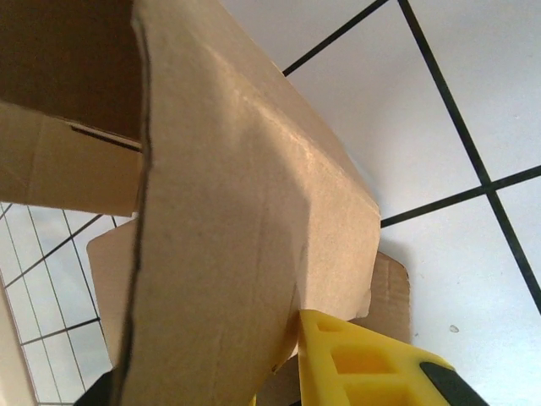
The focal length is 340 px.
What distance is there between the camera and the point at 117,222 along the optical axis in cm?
32.6

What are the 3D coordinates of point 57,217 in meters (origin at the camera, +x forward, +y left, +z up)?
(0.403, 0.259, -0.014)

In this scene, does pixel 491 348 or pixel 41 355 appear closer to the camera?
pixel 491 348

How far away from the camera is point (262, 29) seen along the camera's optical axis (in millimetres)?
199

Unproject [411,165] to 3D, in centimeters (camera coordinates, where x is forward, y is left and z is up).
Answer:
(16.1, -6.8, 2.0)

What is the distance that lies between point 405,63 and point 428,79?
13 mm

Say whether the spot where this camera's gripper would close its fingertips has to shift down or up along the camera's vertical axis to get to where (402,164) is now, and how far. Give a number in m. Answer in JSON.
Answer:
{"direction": "up", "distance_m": 0.055}

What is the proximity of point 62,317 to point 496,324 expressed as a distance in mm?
486

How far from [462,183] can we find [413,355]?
11.0 cm

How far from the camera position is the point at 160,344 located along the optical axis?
1.90 inches

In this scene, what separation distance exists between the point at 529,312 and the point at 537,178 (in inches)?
2.27

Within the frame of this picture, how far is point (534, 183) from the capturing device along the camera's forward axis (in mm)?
135

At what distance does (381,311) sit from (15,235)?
0.548m

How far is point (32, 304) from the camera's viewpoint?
501mm

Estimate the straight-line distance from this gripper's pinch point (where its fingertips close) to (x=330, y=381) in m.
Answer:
0.037

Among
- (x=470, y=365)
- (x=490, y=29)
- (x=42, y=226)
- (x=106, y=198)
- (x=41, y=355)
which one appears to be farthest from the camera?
(x=41, y=355)

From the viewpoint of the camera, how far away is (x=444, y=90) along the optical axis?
0.149 meters

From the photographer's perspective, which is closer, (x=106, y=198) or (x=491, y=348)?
(x=491, y=348)

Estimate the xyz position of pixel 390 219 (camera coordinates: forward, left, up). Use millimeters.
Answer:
(171, -62, -7)

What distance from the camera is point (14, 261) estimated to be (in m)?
0.519

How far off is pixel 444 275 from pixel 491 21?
0.366 feet

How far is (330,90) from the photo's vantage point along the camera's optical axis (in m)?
0.180

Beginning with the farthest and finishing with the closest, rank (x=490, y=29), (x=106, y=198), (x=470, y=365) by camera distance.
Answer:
(x=106, y=198), (x=470, y=365), (x=490, y=29)

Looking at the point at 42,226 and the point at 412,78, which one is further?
the point at 42,226

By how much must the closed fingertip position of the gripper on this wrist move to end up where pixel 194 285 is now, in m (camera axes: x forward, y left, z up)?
(-0.038, 0.014, 0.021)

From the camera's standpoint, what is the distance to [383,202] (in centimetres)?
17.2

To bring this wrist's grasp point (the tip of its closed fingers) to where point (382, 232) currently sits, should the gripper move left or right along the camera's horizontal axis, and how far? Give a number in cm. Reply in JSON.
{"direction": "right", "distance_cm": 5.6}
